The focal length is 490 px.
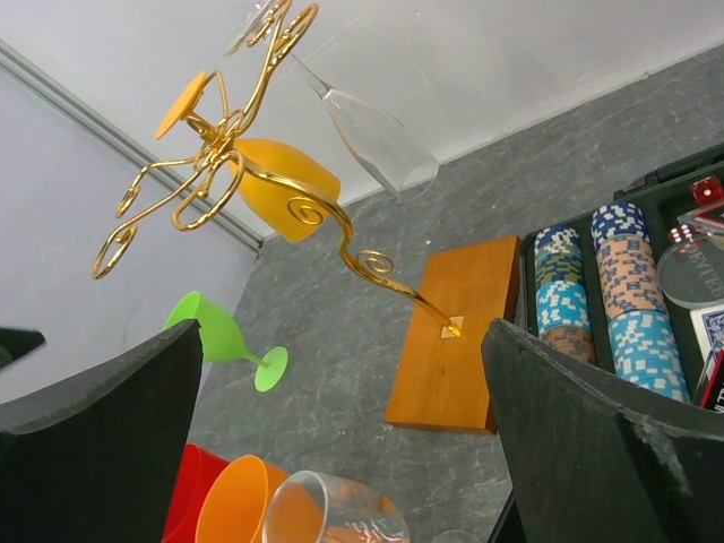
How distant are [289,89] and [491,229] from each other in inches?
14.84

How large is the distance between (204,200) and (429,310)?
2.203 ft

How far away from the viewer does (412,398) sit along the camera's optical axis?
1.635 ft

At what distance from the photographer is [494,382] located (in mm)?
139

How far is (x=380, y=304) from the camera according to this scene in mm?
651

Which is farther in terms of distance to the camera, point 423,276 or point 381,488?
point 423,276

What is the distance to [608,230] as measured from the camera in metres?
0.393

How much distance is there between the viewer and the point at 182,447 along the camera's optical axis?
128 millimetres

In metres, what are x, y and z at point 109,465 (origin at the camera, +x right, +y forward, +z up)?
(-0.047, 0.089, -0.036)

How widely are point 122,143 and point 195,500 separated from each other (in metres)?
0.726

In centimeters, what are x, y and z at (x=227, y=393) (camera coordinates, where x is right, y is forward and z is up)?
(-22.0, 79.3, -19.9)

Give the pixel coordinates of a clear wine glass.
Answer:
[367,132]

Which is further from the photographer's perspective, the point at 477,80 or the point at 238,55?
the point at 238,55

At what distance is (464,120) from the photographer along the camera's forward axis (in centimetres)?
70.4

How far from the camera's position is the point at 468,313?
1.673 ft

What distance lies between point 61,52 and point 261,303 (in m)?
0.533

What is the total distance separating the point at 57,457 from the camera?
0.239ft
